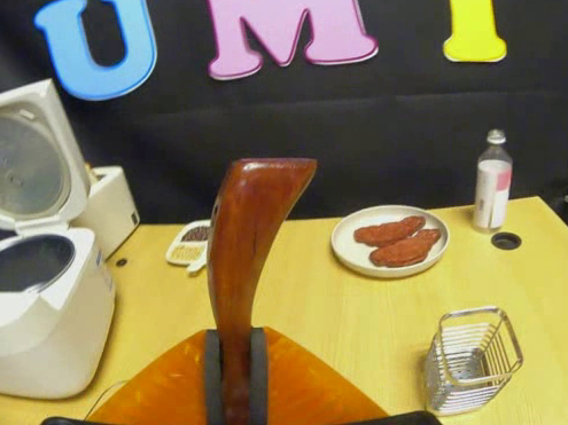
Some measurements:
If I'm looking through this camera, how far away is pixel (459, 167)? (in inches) Approximately 31 inches.
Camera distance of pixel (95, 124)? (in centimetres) Approximately 77 centimetres.
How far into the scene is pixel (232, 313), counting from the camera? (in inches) Approximately 5 inches.
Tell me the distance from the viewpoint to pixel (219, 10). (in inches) Approximately 25 inches.
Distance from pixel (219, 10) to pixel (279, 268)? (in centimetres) Approximately 59 centimetres.
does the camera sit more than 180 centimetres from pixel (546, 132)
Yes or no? No.
